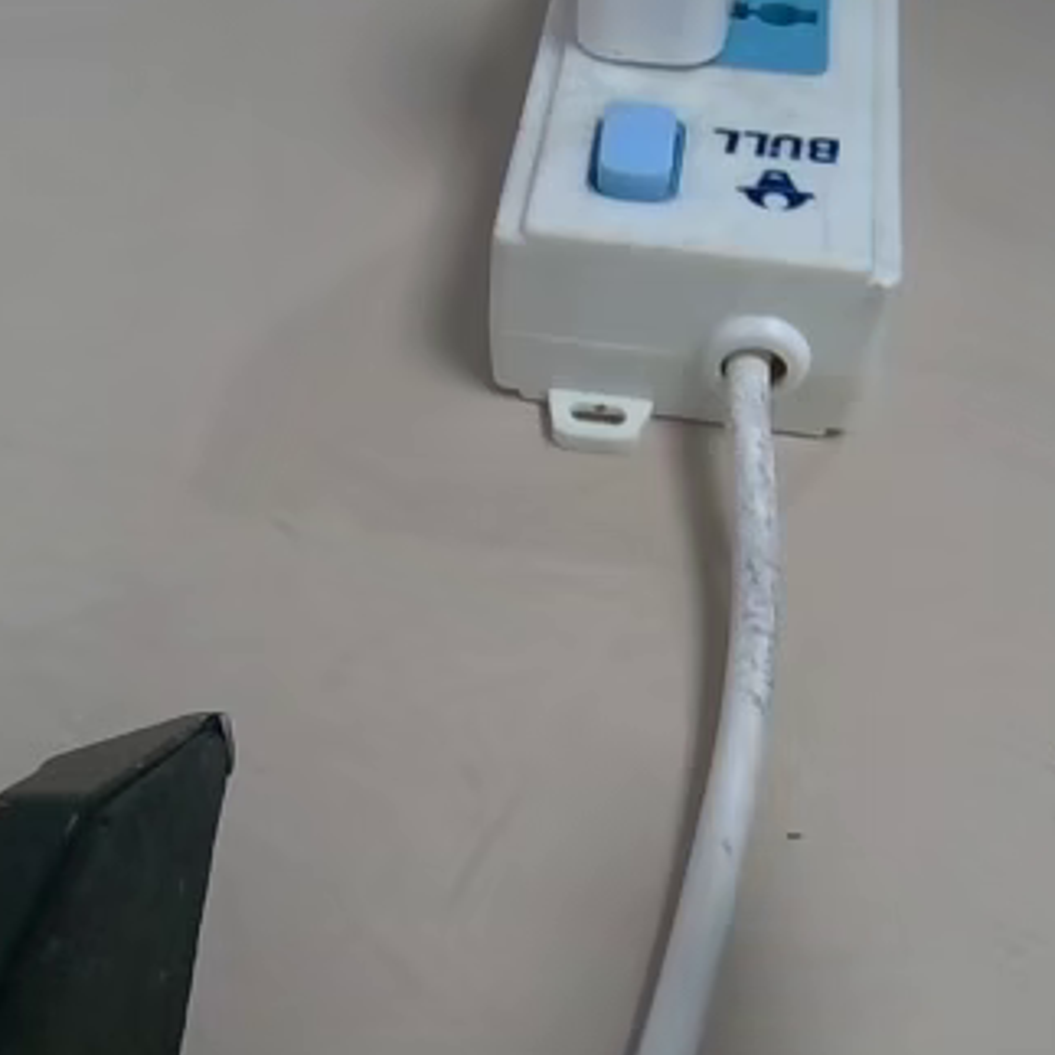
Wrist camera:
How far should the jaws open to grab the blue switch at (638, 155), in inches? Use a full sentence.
The span of the blue switch at (638, 155) from edge to edge is 0.5 in.

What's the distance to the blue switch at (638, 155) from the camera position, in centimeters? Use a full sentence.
The camera is separated from the blue switch at (638, 155) by 17.6 cm.

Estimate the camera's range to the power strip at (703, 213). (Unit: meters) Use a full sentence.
The power strip at (703, 213) sits 0.176 m from the camera.

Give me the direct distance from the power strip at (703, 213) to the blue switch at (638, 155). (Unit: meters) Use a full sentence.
The actual distance between the power strip at (703, 213) and the blue switch at (638, 155) is close to 0.012 m.

